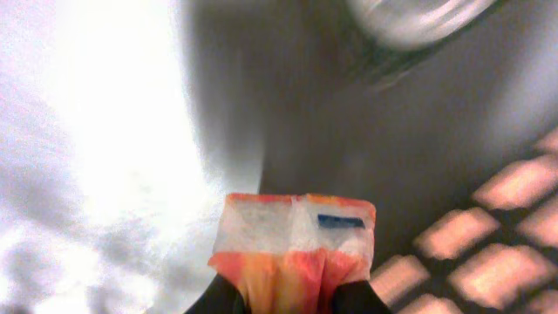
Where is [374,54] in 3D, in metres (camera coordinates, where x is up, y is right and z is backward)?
(0.040, 0.037, -0.111)

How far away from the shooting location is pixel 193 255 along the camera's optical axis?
0.133m

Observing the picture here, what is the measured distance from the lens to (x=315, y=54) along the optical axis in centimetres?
10.6

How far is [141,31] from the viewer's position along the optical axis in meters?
0.092

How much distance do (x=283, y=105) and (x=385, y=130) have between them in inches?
1.90

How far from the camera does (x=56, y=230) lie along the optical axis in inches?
4.50

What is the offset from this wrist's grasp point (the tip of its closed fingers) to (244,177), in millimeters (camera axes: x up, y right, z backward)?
(25, -15, -26)

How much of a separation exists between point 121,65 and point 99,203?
0.185ft

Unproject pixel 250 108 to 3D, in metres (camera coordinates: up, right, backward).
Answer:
(0.019, -0.012, -0.109)

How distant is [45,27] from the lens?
86 mm

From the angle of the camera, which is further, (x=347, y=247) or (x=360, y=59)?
(x=360, y=59)

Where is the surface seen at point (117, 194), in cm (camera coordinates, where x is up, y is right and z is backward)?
(-1.5, -6.6, -11.3)

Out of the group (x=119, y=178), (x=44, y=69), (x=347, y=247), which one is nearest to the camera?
(x=347, y=247)

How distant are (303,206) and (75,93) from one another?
0.086 m

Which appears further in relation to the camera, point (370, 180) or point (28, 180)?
point (370, 180)

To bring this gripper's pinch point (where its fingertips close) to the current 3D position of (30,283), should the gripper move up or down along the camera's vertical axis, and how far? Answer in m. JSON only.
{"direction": "down", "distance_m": 0.021}

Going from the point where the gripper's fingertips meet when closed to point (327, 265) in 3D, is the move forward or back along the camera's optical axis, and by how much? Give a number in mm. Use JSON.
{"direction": "back", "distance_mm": 31}

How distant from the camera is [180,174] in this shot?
115mm

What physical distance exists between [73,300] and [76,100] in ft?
0.318

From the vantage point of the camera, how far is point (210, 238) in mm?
131

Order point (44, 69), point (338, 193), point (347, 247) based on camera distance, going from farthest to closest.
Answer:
point (338, 193) > point (44, 69) > point (347, 247)

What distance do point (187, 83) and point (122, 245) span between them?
3.07 inches

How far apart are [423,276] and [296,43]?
0.382 feet

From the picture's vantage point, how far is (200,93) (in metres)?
0.103

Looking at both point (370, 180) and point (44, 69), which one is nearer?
point (44, 69)

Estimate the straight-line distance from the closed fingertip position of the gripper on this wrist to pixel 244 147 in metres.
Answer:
0.045

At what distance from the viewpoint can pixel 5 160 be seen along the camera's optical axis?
9.9 cm
